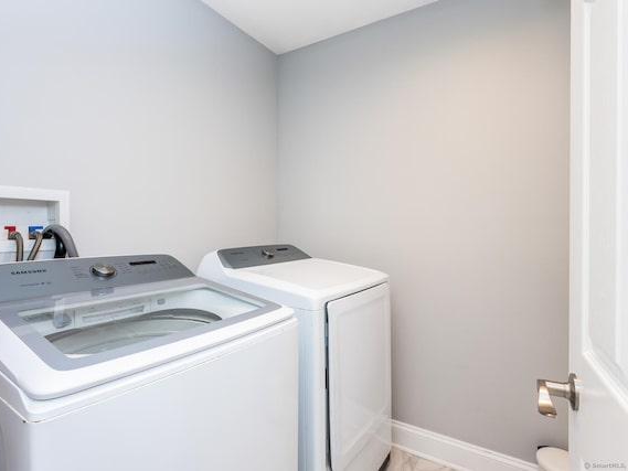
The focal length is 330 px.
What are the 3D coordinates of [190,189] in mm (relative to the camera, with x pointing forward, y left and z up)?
(1782, 680, 255)

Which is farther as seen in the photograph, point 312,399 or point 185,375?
point 312,399

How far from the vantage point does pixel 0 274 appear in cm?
95

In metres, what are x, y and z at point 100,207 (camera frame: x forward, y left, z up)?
(1.41, 0.93, 0.12)

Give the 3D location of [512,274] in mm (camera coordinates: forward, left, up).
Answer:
(1680, -1016, -198)

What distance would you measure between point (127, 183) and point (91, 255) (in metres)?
0.36

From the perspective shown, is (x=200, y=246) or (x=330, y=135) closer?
(x=200, y=246)

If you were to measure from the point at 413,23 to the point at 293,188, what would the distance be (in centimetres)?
124

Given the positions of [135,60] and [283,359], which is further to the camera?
[135,60]

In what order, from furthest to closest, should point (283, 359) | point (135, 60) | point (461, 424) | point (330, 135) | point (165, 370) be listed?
point (330, 135) > point (461, 424) > point (135, 60) > point (283, 359) > point (165, 370)

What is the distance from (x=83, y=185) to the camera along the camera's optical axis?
1349 millimetres

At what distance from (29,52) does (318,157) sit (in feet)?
5.00

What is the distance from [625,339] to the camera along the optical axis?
500 mm

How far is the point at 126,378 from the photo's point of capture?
0.64 m

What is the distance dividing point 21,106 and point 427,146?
1.86 metres

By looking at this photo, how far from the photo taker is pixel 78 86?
132cm

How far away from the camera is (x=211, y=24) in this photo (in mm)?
1872

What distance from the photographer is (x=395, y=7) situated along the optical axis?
1882 millimetres

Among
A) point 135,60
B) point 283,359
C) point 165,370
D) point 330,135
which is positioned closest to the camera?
point 165,370

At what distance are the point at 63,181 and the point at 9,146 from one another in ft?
0.64

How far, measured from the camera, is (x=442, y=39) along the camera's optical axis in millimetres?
1826

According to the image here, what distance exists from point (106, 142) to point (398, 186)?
153cm

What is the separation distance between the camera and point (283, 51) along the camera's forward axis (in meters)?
2.36
